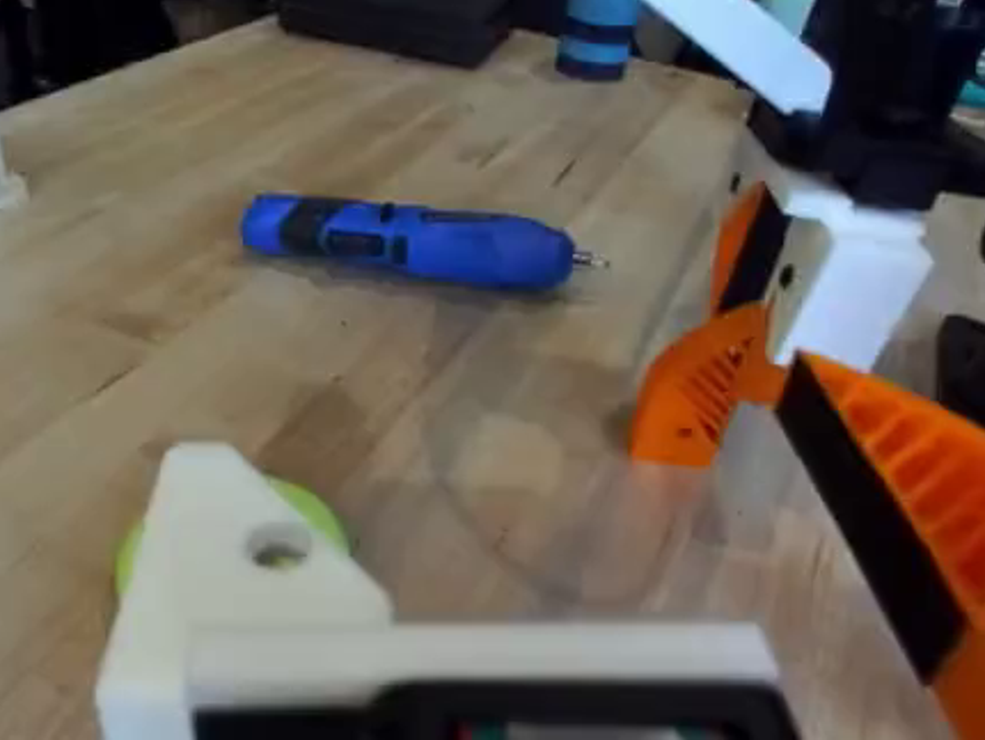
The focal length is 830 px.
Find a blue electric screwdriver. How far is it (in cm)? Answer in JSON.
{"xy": [413, 241], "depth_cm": 50.0}
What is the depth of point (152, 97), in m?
0.731
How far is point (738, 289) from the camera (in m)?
0.380
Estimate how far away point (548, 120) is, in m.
0.760
